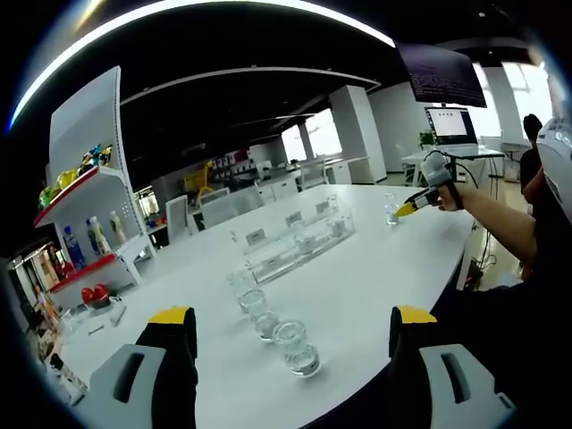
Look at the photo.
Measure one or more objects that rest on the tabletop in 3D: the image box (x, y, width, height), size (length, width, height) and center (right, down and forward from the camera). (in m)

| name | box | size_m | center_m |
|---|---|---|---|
| clear glass jar | [273, 320, 47, 57] | [0.038, 0.035, 0.094] | [0.016, 0.172, 0.183] |

